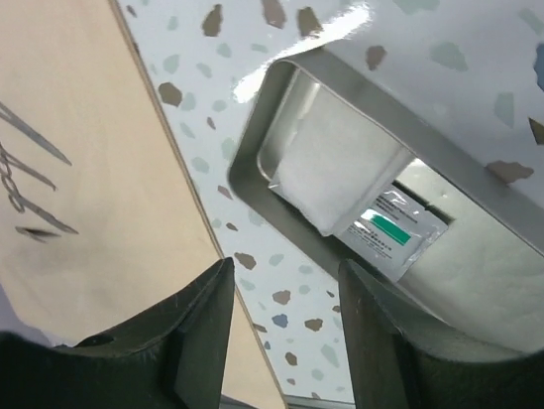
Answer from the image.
Measured from the camera, pixel 11,174 is four hundred sixty-one millimetres away.
By my estimate, pixel 294,188 is two hundred twelve millimetres from the camera.
The image puts pixel 309,104 at a depth of two hundred three millimetres.
From where the picture was taken, pixel 124,93 is about two hundred seventy-nine millimetres away.
